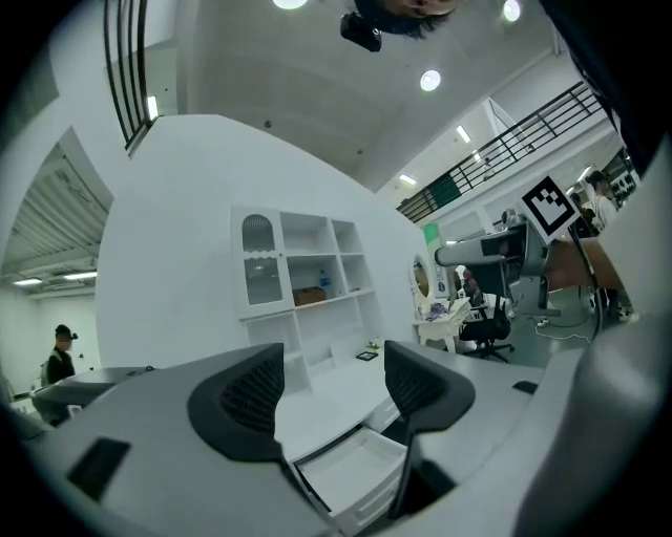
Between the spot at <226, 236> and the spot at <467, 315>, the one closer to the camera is the spot at <226, 236>.
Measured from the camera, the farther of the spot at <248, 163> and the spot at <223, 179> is the spot at <248, 163>.
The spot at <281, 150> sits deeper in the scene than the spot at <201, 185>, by 58 centimetres.
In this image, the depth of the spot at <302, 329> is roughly 117 centimetres.
